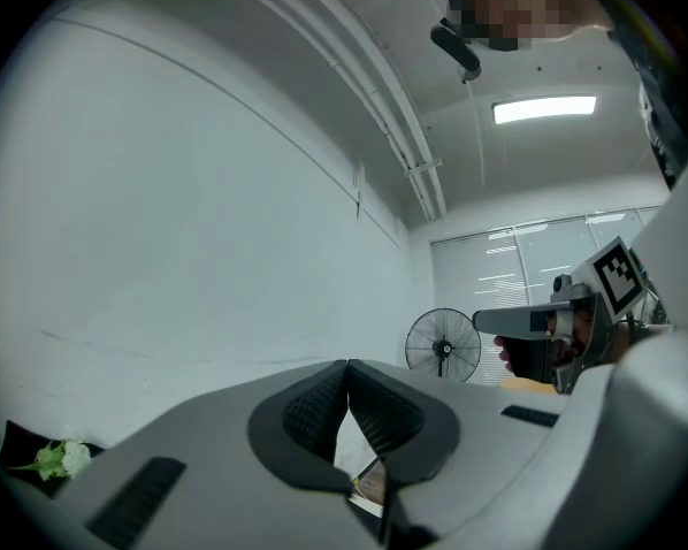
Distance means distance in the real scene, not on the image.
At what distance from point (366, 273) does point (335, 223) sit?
1.406ft

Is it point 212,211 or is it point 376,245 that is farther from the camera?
point 376,245

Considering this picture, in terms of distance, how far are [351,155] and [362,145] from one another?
1.406ft

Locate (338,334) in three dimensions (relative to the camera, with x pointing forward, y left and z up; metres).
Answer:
(0.922, 0.029, -0.325)

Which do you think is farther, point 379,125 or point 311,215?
point 379,125

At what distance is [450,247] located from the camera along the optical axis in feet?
6.79

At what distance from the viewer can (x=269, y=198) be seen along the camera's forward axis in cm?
68.7

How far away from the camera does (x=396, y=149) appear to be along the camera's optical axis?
4.358 ft

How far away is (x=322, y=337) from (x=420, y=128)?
1724 mm

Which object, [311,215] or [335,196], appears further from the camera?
[335,196]

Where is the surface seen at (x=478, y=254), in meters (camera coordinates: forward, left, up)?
(1.845, -1.665, 0.256)

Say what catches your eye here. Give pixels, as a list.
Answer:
- notebook (367, 487)

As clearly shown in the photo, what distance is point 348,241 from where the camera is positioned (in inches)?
44.25

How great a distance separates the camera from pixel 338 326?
932 millimetres

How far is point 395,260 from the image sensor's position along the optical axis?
70.26 inches

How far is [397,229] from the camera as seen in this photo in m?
2.05

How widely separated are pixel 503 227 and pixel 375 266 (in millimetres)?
1865

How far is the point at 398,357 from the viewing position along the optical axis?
1.55m
